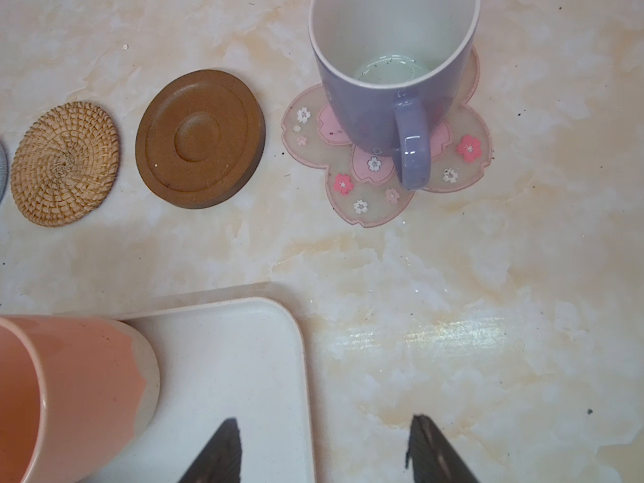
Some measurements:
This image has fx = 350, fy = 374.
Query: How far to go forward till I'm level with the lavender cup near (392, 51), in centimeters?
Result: 22cm.
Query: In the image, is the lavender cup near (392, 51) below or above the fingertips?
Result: Above.
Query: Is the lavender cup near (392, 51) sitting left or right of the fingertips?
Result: Right.
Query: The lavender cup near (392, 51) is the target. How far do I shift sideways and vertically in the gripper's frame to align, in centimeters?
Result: Right 5cm / up 9cm.
